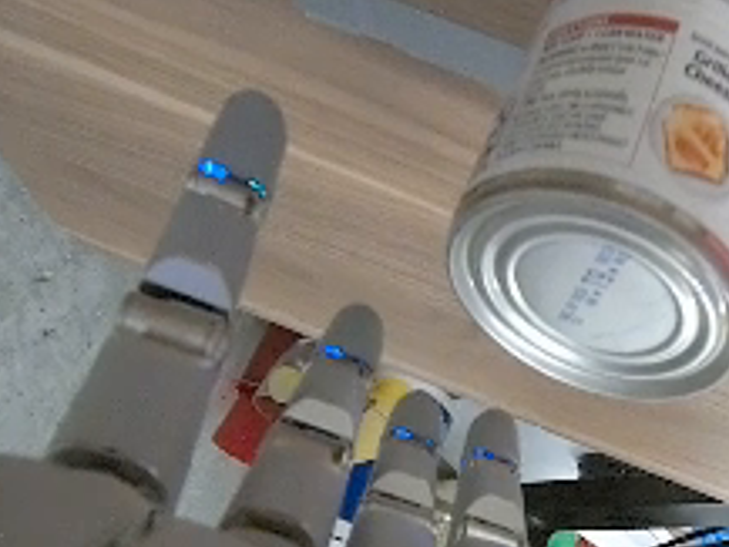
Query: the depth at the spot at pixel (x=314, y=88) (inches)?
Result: 11.9 inches
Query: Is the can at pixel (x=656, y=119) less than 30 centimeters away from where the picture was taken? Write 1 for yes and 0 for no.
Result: 1
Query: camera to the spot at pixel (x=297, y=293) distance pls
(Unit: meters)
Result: 0.445 meters
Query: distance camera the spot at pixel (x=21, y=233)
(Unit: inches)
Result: 20.6 inches
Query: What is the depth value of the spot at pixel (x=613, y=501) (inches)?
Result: 21.8 inches
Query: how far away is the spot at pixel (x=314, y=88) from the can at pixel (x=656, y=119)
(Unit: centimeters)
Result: 18.9 centimeters
